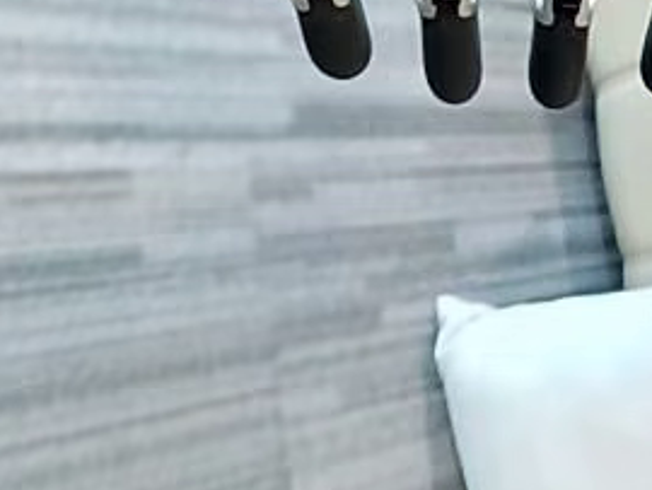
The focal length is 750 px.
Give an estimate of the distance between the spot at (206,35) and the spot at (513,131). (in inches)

13.3 in.

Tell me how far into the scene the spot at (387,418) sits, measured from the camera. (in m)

0.719 m.

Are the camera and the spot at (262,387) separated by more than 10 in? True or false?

True.

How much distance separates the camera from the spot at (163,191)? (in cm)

66.7 cm.

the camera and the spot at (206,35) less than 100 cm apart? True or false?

True.

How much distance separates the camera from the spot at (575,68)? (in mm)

176 mm.

